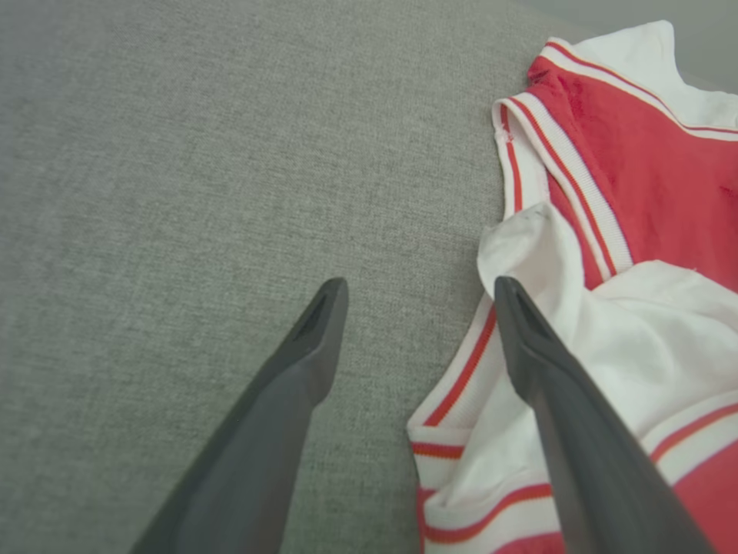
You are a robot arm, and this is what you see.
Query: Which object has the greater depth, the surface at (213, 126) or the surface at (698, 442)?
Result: The surface at (213, 126)
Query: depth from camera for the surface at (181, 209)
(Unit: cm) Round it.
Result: About 13 centimetres
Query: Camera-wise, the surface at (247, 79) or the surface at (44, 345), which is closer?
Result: The surface at (44, 345)
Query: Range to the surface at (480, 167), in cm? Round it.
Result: About 16 centimetres
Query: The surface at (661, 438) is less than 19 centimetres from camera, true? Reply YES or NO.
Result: YES
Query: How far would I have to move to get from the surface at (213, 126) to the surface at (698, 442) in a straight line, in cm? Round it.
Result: About 21 centimetres
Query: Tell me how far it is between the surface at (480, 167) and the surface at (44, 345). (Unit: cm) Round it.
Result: About 16 centimetres
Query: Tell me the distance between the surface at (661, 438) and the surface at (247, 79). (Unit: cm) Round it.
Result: About 21 centimetres
